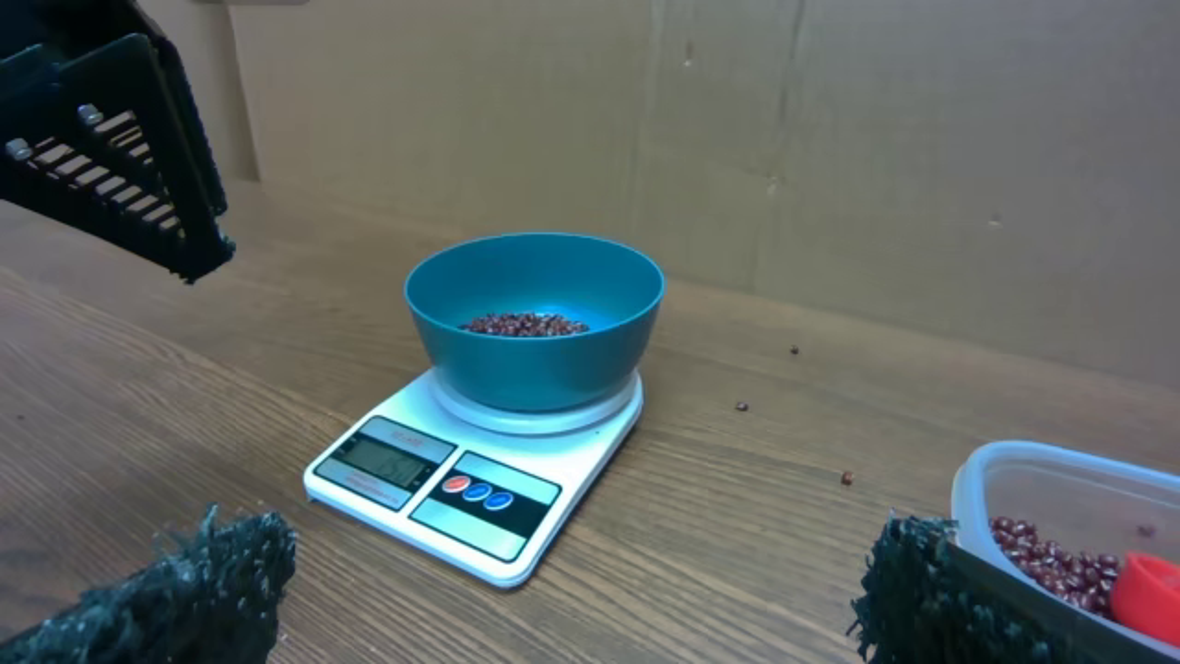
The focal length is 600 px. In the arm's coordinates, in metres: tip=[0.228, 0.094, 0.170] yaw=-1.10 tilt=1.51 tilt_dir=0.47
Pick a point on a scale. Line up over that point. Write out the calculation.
Scale: pixel (461, 473)
Spot straight below the gripper: below the image
Error right in the image ≈ -0.066 m
Error up in the image ≈ 0.201 m
Image right, in the arm's axes = (cos(yaw), sin(yaw)) = (cos(-1.10), sin(-1.10)) = (0.454, -0.891)
Image up, in the arm's axes = (-sin(yaw), cos(yaw)) = (0.891, 0.454)
Move = error right · image right + error up · image up = -0.066 · (0.454, -0.891) + 0.201 · (0.891, 0.454) = (0.149, 0.150) m
New position = tip + move = (0.228, 0.094) + (0.149, 0.150) = (0.377, 0.244) m
Distance to move = √(0.149² + 0.150²) = 0.211 m
Lined up already (within 0.02 m)? 0.211 ≥ 0.02, so no
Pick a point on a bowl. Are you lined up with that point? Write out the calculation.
Bowl: pixel (583, 277)
Spot straight below the gripper: below the image
Error right in the image ≈ 0.002 m
Error up in the image ≈ 0.363 m
Image right, in the arm's axes = (cos(yaw), sin(yaw)) = (cos(-1.10), sin(-1.10)) = (0.454, -0.891)
Image up, in the arm's axes = (-sin(yaw), cos(yaw)) = (0.891, 0.454)
Move = error right · image right + error up · image up = 0.002 · (0.454, -0.891) + 0.363 · (0.891, 0.454) = (0.324, 0.163) m
New position = tip + move = (0.228, 0.094) + (0.324, 0.163) = (0.552, 0.257) m
Distance to move = √(0.324² + 0.163²) = 0.363 m
Lined up (within 0.02 m)? 0.363 ≥ 0.02, so no
